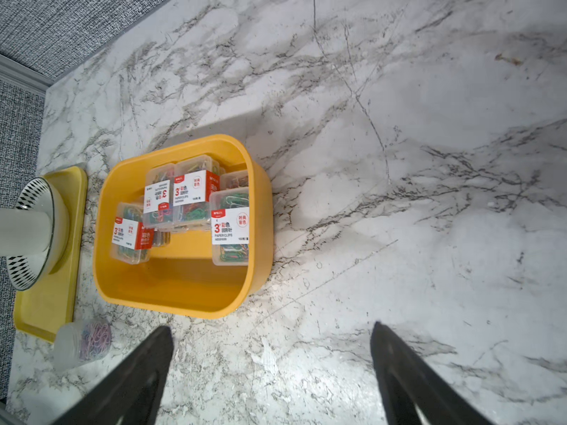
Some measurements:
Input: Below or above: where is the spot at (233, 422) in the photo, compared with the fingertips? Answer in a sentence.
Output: The spot at (233, 422) appears below the fingertips in the photo.
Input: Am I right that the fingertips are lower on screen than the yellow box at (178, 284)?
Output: Yes.
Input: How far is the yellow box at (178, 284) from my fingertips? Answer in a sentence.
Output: The Euclidean distance from the gripper fingertips to the yellow box at (178, 284) is 25.9 cm.
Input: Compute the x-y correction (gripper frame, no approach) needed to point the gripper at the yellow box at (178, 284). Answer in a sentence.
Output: Aligning the claw with the yellow box at (178, 284) in the gripper's frame takes 12.7 cm left and 14.0 cm down.
